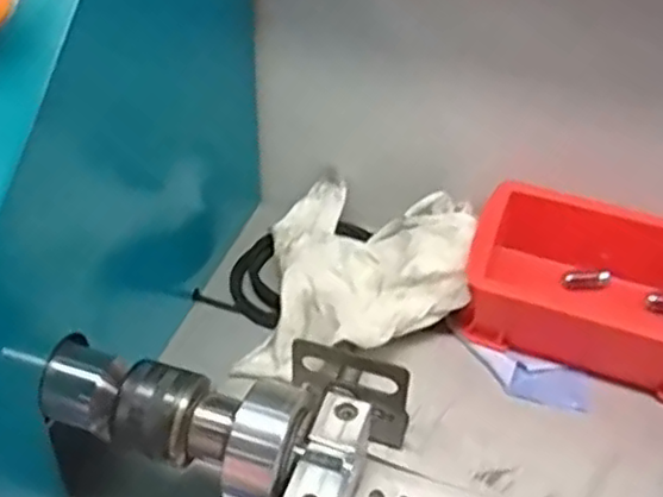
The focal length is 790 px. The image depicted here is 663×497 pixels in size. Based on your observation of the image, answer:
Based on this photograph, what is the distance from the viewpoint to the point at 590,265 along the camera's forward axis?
503 millimetres

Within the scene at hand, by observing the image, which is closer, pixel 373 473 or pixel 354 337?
pixel 373 473

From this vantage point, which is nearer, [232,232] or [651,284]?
[651,284]

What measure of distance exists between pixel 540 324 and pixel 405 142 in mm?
160

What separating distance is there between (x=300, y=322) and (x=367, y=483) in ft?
0.393

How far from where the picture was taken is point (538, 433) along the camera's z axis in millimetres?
430

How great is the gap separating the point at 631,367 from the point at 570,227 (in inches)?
3.76

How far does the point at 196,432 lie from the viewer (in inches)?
13.18

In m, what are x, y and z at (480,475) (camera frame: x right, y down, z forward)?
(0.076, 0.115, 0.411)

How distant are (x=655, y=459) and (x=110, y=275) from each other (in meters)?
0.331

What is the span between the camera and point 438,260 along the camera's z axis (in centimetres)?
46.5

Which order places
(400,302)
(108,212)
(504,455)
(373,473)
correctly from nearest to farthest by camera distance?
(373,473), (504,455), (400,302), (108,212)

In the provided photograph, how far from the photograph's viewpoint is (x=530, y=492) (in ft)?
1.324

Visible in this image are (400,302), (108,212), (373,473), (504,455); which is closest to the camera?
(373,473)

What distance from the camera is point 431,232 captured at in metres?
0.481

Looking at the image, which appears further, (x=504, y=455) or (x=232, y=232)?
(x=232, y=232)

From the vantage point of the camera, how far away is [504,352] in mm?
464

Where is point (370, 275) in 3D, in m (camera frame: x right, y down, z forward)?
(0.024, 0.016, 0.479)

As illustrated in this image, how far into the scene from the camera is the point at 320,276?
479 millimetres

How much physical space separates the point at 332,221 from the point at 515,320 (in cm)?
14.1

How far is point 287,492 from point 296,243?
211mm

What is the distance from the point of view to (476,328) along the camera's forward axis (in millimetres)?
469

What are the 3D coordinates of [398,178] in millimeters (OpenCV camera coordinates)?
(47, -49, 556)
